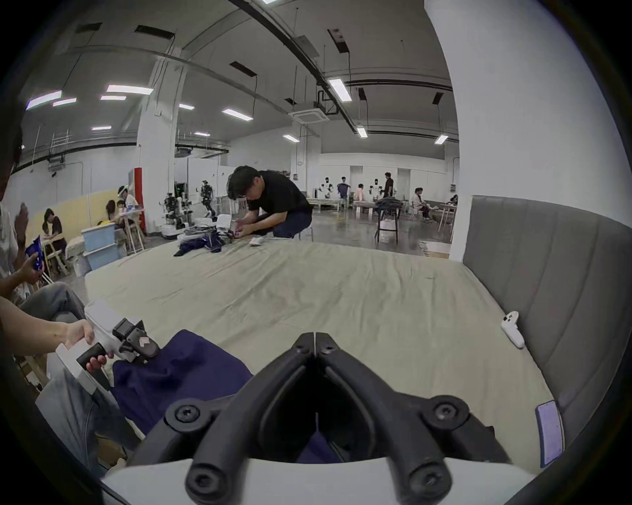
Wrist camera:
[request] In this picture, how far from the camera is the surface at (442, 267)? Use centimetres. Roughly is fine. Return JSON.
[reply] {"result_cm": 80}
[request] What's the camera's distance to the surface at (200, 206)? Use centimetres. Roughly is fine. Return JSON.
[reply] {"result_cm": 391}
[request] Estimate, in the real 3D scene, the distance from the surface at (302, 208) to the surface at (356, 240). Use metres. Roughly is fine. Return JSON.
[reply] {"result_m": 2.00}
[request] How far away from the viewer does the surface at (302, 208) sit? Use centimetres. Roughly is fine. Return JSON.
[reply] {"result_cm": 154}
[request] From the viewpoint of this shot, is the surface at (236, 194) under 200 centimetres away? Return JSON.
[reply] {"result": true}
